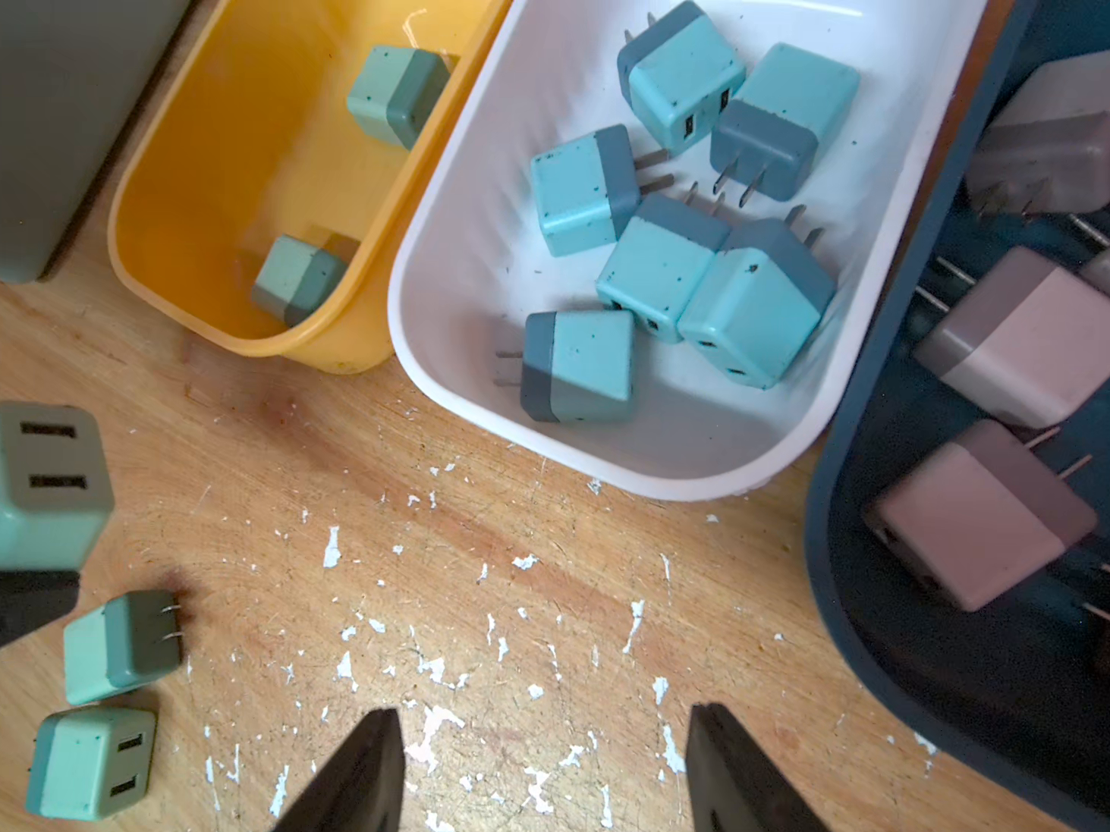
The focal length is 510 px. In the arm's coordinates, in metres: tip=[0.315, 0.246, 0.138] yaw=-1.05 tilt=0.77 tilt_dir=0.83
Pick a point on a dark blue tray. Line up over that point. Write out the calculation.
Dark blue tray: at (934, 629)
Going straight down, the gripper lands at: (629, 658)
Error right in the image ≈ 0.107 m
Error up in the image ≈ 0.014 m
Image right, in the arm's axes = (cos(yaw), sin(yaw)) = (cos(-1.05), sin(-1.05)) = (0.498, -0.867)
Image up, in the arm's axes = (-sin(yaw), cos(yaw)) = (0.867, 0.498)
Move = error right * image right + error up * image up = 0.107 * (0.498, -0.867) + 0.014 * (0.867, 0.498) = (0.065, -0.086) m
New position = tip + move = (0.315, 0.246) + (0.065, -0.086) = (0.380, 0.160) m
Length of the move = sqrt(0.065^2 + (-0.086)^2) = 0.108 m
Lined up before the move (within 0.02 m)? 0.108 >= 0.02, so no
